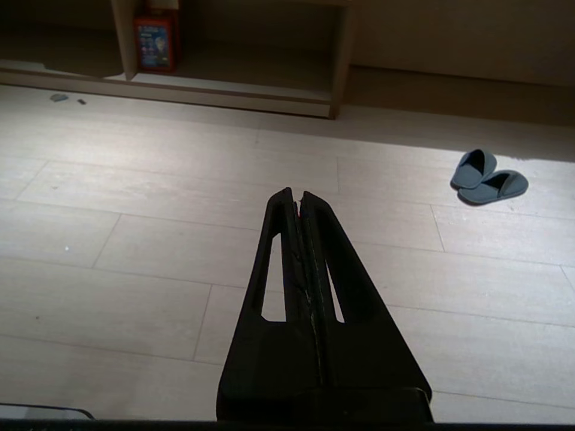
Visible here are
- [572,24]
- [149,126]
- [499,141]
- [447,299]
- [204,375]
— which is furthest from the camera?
[572,24]

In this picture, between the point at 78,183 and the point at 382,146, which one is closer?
the point at 78,183

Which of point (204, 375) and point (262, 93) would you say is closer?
point (204, 375)

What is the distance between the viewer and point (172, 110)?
4.814 ft

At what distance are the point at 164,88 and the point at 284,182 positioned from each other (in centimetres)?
67.1

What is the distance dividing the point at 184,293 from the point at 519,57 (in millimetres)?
1849

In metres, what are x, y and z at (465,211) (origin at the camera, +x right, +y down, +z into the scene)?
(0.541, -0.012, 1.203)

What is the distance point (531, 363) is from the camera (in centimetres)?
85.2

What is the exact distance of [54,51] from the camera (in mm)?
1589

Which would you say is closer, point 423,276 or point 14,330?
point 14,330

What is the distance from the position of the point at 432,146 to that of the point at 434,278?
63.4 centimetres

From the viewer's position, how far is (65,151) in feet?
4.041

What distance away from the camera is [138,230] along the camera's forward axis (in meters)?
1.023

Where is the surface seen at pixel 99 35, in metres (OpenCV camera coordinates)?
(-0.857, -0.823, 1.729)

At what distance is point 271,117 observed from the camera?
149.6cm

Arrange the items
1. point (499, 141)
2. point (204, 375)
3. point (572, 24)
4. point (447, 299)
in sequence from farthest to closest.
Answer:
point (572, 24) > point (499, 141) > point (447, 299) > point (204, 375)

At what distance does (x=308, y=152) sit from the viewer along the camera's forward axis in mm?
1353

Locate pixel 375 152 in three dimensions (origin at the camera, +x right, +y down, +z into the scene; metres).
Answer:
(0.312, -0.221, 1.390)

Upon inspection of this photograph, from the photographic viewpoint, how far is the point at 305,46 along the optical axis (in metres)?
1.811

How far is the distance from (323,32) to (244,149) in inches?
31.72

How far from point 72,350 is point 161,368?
0.626 ft

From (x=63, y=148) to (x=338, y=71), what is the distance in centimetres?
98.5

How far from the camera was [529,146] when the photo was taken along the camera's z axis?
1510 mm
